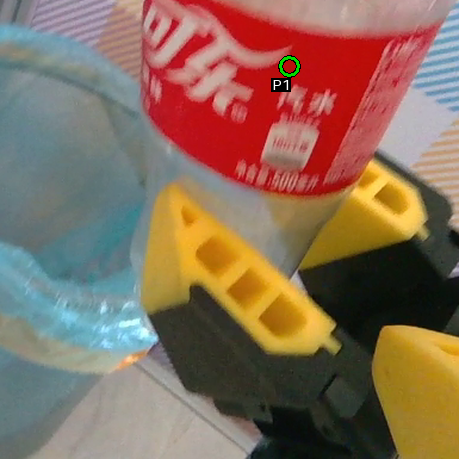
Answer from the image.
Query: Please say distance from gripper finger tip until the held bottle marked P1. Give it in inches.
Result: 2.4 in
